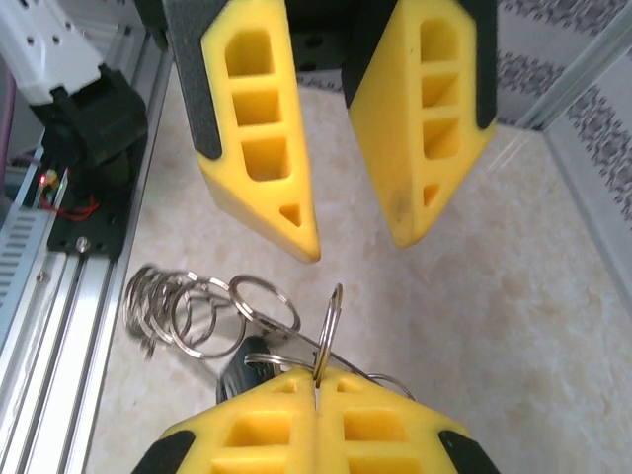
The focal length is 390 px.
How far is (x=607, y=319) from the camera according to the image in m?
0.567

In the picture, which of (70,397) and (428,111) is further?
(70,397)

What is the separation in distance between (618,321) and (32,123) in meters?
0.851

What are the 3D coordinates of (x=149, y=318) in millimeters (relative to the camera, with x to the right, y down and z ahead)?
(-169, 78, 392)

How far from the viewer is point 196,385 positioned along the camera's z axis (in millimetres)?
378

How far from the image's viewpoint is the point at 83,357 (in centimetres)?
36.5

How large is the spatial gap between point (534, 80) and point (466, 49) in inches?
31.95

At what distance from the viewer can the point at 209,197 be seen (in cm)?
49.2

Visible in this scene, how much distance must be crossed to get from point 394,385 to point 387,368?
1.9 centimetres

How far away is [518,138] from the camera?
749 mm

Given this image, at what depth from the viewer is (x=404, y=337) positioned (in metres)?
0.465

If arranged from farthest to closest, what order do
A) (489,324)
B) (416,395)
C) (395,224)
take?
1. (489,324)
2. (416,395)
3. (395,224)

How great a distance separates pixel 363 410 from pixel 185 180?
0.473m

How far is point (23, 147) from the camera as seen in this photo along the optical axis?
460 millimetres

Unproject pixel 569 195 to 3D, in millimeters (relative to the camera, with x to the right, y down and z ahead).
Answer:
(459, -84, 698)

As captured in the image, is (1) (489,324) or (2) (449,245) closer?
(1) (489,324)

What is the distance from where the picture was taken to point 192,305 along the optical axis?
0.416m
